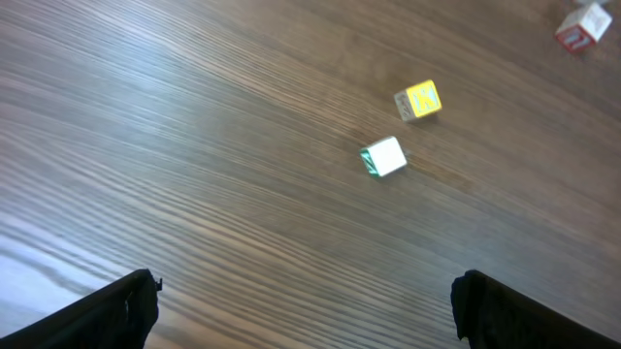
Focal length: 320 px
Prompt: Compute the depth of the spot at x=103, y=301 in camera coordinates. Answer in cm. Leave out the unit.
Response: 7

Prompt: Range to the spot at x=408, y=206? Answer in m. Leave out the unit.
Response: 0.34

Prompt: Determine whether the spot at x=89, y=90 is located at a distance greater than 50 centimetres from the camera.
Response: Nope

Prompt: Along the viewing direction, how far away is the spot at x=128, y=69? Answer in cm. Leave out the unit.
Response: 30

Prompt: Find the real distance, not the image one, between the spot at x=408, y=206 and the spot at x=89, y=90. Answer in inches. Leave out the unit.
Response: 13

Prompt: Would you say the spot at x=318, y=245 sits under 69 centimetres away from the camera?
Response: Yep

